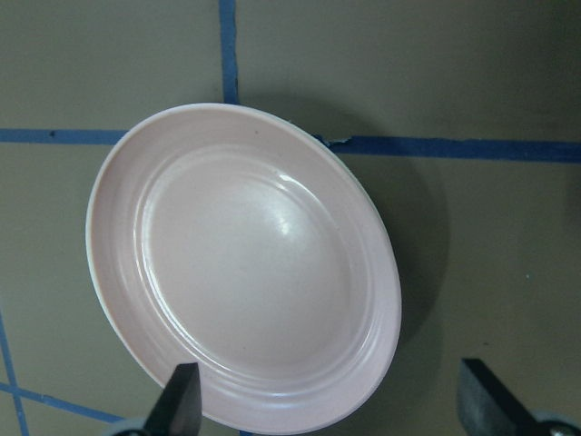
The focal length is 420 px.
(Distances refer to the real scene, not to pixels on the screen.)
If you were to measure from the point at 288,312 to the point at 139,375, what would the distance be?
154 mm

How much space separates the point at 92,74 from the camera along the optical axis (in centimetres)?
27.4

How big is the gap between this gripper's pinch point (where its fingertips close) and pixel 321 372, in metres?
0.113

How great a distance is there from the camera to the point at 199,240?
27.3cm

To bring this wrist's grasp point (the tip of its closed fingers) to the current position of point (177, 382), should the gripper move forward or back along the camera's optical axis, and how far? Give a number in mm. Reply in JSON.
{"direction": "back", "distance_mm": 30}

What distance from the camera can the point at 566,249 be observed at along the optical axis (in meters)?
0.213

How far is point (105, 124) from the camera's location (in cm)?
28.2

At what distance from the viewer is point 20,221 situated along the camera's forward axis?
33.3cm

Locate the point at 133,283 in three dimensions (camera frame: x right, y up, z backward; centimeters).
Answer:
(-11.0, -4.4, -29.1)

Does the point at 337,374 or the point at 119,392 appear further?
the point at 119,392

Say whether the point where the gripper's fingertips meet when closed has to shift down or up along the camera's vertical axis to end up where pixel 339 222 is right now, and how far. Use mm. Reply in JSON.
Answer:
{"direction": "up", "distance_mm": 56}

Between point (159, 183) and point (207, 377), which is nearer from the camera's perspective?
point (159, 183)

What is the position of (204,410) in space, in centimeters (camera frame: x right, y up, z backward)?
(-5.9, -12.7, -28.2)

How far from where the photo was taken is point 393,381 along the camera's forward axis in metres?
0.266

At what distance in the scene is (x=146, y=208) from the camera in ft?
0.899

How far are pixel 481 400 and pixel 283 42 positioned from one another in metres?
0.192

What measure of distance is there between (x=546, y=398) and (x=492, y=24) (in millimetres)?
203

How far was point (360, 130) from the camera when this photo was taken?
22.9cm

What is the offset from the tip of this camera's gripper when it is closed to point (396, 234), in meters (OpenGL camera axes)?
(0.046, 0.049, -0.078)

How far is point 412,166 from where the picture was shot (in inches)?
8.87

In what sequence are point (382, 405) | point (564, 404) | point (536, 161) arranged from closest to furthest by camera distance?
point (536, 161), point (564, 404), point (382, 405)

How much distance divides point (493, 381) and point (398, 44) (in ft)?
0.527

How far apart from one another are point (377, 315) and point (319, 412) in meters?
0.073

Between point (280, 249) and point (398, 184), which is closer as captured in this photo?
point (398, 184)

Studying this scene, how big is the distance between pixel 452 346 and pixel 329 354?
0.241 feet

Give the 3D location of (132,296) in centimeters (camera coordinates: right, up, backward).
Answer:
(-11.1, -5.3, -29.2)

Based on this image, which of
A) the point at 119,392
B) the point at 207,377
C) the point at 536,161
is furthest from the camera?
the point at 119,392
